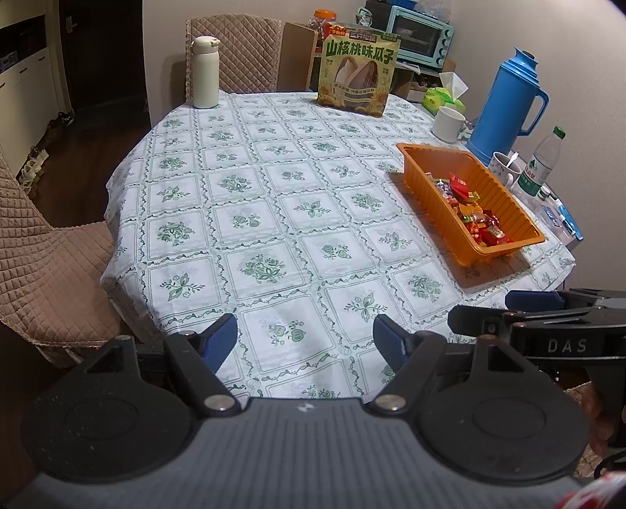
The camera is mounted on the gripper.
Which is closer to where the photo was taken from, the spot at (x=411, y=190) or the spot at (x=119, y=144)? Reply in plain English. Answer: Of the two, the spot at (x=411, y=190) and the spot at (x=119, y=144), the one nearest the camera is the spot at (x=411, y=190).
Relative to the camera, is the spot at (x=245, y=8) farther off than the spot at (x=376, y=264)? Reply YES or NO. Answer: YES
Is the spot at (x=511, y=410) in excess of 28 mm from the lens? Reply YES or NO. Answer: YES
Depth reading at the spot at (x=123, y=207)? Measure in millimeters. Reply in plain English. Answer: The estimated depth of the spot at (x=123, y=207) from the camera is 391 mm.
Is distance camera to the spot at (x=91, y=77) smaller than 950 mm? Reply YES or NO. Answer: NO
